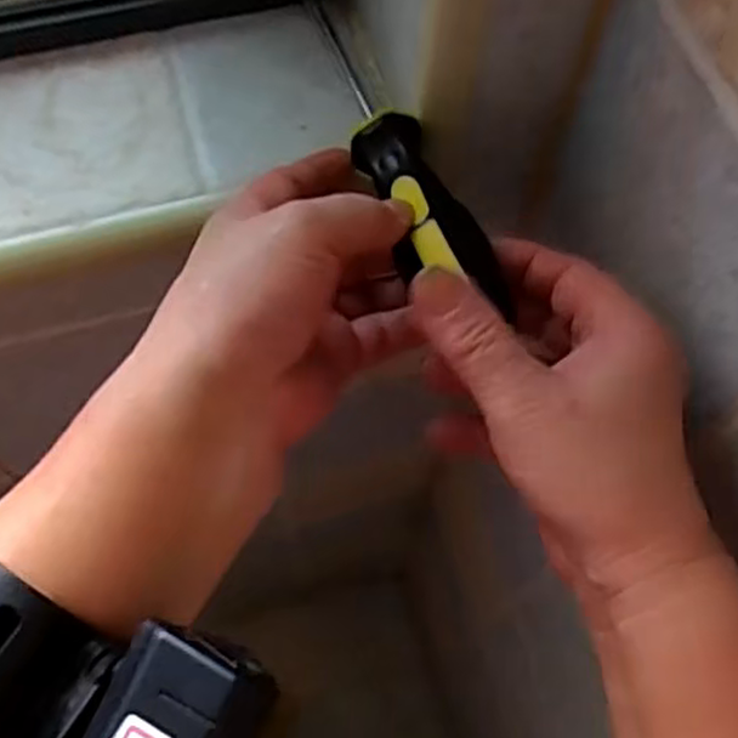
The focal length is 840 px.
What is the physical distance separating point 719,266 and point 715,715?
0.128 metres

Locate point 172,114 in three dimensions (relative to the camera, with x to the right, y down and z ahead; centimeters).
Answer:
(-8.3, -10.7, 35.1)

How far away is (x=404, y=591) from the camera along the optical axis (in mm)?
1146

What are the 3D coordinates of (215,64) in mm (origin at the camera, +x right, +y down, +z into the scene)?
(-67, -132, 361)

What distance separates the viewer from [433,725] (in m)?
1.117

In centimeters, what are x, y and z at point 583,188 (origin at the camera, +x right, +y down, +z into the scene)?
(8.5, -7.1, 33.1)

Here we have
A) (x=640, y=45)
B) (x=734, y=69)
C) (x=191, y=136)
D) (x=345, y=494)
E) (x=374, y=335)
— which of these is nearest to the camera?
(x=734, y=69)

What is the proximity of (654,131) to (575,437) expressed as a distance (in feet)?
0.363

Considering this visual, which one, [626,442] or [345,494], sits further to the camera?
[345,494]

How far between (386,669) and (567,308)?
0.942 m

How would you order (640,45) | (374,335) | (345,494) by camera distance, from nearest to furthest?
(640,45) → (374,335) → (345,494)

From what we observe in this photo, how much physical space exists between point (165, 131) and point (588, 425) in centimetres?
21.7

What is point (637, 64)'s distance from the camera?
27.4 cm

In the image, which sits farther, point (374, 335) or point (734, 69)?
point (374, 335)

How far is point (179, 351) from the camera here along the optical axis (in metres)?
0.231

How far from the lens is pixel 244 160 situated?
1.125ft

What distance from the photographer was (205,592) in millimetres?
236

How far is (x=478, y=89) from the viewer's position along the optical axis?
0.301m

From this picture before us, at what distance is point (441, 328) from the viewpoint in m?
0.242

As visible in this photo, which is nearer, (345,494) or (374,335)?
(374,335)

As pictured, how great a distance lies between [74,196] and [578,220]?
0.202 metres

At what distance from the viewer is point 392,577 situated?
114.4cm

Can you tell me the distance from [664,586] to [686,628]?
0.039ft
